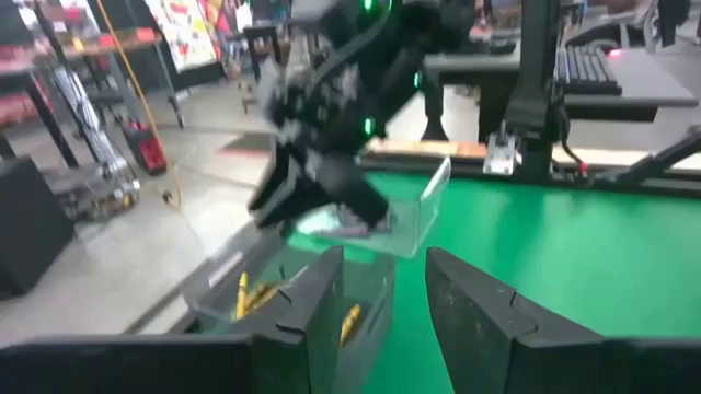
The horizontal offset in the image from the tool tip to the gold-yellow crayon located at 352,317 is 0.013 metres left.
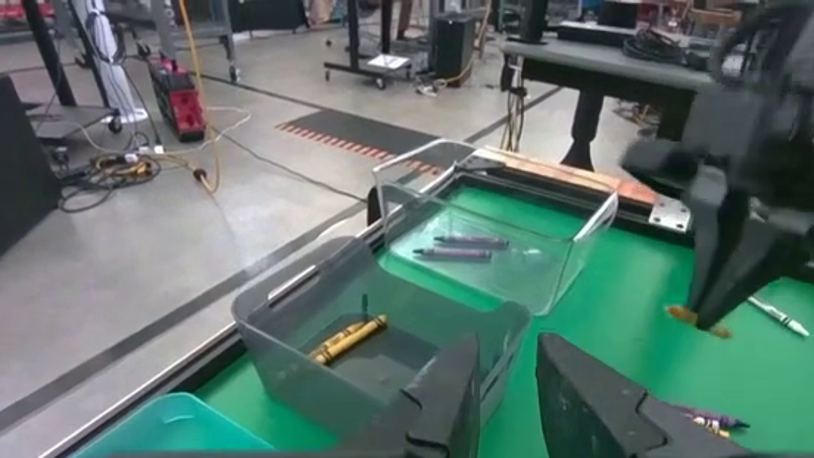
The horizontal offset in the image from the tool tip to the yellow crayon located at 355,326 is 0.113 metres left.
